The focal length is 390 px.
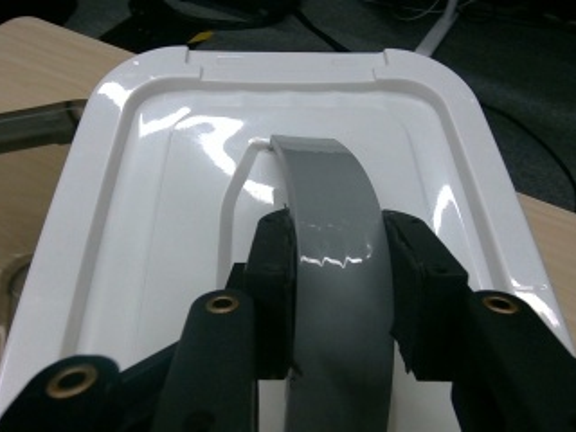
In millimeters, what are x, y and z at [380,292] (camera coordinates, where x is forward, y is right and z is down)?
(81, 19, 16)

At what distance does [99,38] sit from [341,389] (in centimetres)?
182.5

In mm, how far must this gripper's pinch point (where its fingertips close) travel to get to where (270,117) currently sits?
87

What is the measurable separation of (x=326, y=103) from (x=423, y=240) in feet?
0.387

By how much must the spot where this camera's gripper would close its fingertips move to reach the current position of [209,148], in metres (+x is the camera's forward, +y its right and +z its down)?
(0.059, -0.047, -0.036)

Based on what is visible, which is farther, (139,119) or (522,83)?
(522,83)

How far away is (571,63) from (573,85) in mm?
162

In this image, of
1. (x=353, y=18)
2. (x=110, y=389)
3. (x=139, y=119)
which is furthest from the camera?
(x=353, y=18)

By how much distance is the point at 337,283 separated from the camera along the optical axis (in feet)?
0.264

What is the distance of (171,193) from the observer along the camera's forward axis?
0.528 feet

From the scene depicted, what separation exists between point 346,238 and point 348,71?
127 mm

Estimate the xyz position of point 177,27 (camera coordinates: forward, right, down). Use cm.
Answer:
(164.8, -46.1, -78.7)

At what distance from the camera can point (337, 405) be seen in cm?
7.6

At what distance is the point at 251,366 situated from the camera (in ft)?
0.182

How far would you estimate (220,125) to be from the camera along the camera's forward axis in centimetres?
17.7

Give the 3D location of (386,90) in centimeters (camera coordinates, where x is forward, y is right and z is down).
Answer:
(18.8, 4.8, -6.1)

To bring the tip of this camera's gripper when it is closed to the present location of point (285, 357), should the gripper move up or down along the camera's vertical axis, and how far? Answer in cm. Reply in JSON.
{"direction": "down", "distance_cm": 2.1}

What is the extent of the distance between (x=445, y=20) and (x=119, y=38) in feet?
4.532

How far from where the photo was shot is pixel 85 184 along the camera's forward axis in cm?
14.8

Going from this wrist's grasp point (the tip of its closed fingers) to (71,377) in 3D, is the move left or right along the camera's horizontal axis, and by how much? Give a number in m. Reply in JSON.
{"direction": "left", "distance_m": 0.046}

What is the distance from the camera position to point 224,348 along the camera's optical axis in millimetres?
59

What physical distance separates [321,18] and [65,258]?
6.148ft

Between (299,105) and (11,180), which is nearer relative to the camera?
(299,105)

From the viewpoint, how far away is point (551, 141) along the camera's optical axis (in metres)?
1.353

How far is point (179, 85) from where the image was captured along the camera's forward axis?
182 mm

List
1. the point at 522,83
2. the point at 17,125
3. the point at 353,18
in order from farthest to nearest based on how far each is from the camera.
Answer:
the point at 353,18 > the point at 522,83 > the point at 17,125

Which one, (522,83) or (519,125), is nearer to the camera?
(519,125)
